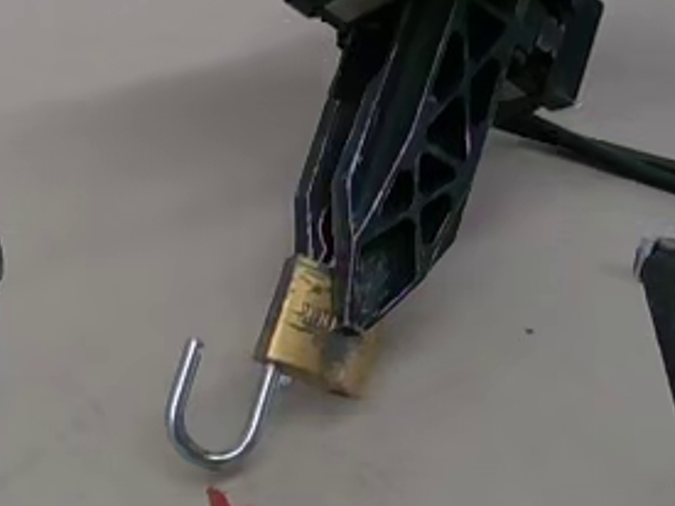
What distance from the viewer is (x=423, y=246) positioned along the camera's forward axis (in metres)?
0.205

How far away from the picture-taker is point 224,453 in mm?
194

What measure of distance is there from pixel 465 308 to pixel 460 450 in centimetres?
4.2

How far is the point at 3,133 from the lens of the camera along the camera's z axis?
0.883 ft

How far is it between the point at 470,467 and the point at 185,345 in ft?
0.217

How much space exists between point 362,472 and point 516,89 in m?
0.101

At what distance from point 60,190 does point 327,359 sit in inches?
3.75

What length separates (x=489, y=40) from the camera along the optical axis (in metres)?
0.210

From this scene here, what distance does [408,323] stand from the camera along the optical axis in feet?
0.750

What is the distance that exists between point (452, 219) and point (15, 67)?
0.536 ft

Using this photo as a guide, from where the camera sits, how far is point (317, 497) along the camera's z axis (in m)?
0.192

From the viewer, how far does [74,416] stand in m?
0.198

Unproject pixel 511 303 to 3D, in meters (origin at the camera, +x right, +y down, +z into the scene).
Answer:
(0.042, 0.012, 0.239)

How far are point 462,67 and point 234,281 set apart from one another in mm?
73

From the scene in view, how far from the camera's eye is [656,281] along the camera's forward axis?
0.106 m

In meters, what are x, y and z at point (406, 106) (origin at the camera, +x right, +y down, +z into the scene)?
(0.014, -0.030, 0.200)

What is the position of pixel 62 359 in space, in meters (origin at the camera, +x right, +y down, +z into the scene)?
(-0.060, 0.023, 0.208)

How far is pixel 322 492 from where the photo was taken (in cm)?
19.3
